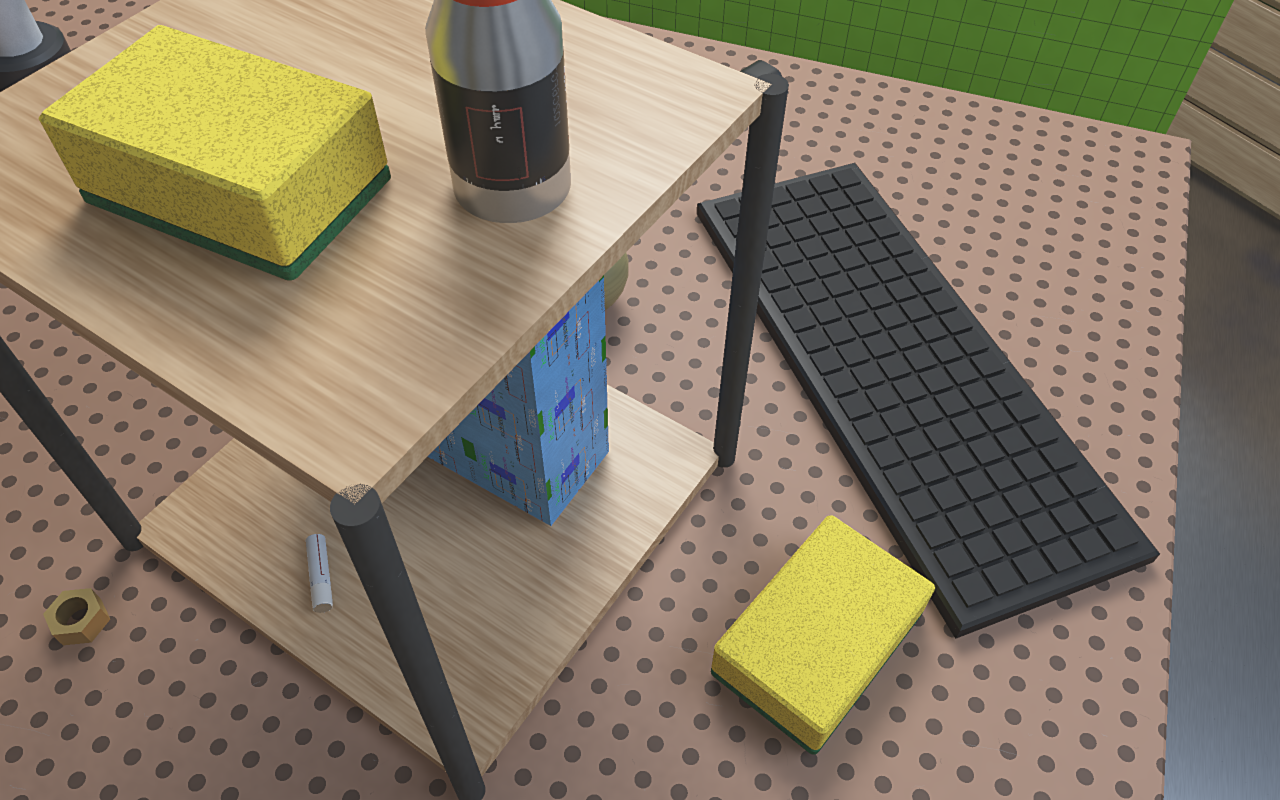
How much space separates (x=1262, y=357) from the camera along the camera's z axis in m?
1.76

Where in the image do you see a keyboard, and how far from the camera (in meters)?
(928,407), 0.630 meters

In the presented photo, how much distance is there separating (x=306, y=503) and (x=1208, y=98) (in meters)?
1.97

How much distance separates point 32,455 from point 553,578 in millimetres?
334

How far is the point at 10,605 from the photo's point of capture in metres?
0.56

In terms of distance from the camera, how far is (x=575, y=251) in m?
0.35

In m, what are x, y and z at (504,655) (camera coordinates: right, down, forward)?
(-0.071, 0.134, 0.538)

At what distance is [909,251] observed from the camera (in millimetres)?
714

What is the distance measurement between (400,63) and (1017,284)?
472mm

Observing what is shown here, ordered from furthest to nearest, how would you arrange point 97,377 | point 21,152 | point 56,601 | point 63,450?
point 97,377 > point 56,601 > point 63,450 > point 21,152

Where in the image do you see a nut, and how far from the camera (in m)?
[71, 606], 0.557 m

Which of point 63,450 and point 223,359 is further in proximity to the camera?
point 63,450

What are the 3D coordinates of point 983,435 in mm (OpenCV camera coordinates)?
(208, 21, 622)

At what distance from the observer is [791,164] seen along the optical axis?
31.25 inches

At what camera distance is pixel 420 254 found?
1.161ft

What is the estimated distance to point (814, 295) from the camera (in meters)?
0.69

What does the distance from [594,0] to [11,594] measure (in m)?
0.78

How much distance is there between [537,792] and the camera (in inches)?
19.91
